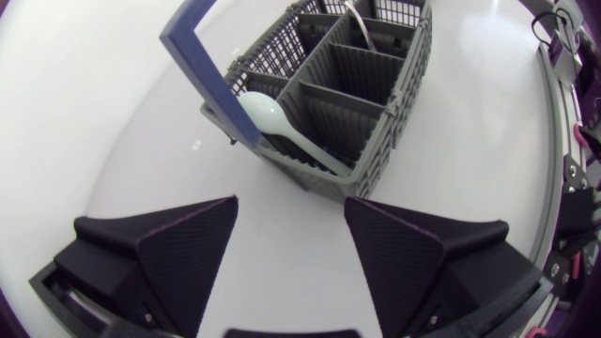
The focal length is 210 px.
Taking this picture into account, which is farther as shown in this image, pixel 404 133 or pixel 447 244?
pixel 404 133

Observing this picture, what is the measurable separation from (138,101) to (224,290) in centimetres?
59.4

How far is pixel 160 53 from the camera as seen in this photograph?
0.505m

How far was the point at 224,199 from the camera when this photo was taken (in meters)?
0.091

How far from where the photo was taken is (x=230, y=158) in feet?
0.977

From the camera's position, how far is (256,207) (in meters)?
0.250

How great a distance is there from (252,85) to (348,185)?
13.8 cm

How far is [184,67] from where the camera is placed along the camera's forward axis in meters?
0.086

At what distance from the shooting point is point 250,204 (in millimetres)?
256

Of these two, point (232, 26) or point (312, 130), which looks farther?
point (232, 26)

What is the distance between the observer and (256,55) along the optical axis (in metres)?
0.202

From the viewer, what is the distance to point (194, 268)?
0.063m

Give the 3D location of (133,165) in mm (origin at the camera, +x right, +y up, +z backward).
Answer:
(-375, -29, -404)

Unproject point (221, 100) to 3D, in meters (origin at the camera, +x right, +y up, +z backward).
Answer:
(-0.038, 0.028, -0.107)

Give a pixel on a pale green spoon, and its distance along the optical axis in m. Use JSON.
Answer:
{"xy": [272, 117], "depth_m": 0.143}

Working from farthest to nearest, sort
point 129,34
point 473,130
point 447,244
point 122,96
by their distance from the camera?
1. point 122,96
2. point 129,34
3. point 473,130
4. point 447,244

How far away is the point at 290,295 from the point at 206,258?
0.167 meters

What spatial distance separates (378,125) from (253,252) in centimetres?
19.7
